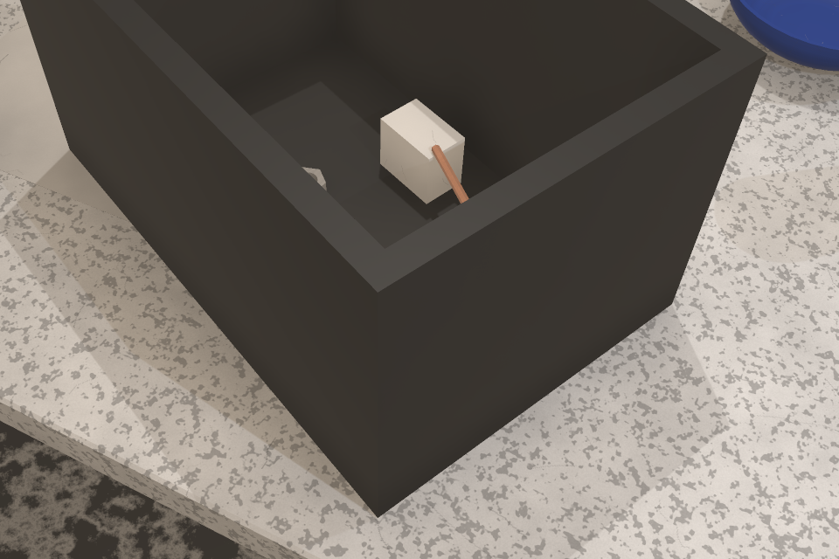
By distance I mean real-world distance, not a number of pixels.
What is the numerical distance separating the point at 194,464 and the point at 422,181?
201mm

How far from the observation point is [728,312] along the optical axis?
1.784ft

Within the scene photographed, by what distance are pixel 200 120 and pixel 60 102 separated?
21.2 centimetres

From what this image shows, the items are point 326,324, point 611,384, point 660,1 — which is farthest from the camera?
point 611,384

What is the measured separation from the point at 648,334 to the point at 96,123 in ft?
1.004

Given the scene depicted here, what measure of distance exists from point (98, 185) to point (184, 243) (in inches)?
4.71

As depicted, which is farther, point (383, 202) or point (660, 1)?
point (383, 202)

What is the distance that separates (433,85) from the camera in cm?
60.4

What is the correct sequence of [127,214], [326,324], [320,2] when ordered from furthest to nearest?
[320,2], [127,214], [326,324]

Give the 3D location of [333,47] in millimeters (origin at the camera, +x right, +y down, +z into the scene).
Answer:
(-56, -152, 664)

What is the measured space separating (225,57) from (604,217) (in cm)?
30.4

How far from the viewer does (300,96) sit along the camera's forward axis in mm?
634

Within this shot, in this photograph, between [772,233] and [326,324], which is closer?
[326,324]

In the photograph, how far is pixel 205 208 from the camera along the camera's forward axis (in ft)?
1.439

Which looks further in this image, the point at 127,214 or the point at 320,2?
the point at 320,2

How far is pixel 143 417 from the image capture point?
493mm

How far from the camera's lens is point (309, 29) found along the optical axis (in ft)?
2.133

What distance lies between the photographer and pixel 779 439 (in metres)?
0.496

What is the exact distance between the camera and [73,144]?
0.587 meters

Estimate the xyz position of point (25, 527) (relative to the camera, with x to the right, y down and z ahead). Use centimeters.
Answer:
(-51.2, 32.2, 131.8)

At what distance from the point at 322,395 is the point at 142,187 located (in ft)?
0.505

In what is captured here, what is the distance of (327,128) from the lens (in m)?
0.617

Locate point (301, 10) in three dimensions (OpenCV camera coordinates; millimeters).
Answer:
(-74, -168, 635)
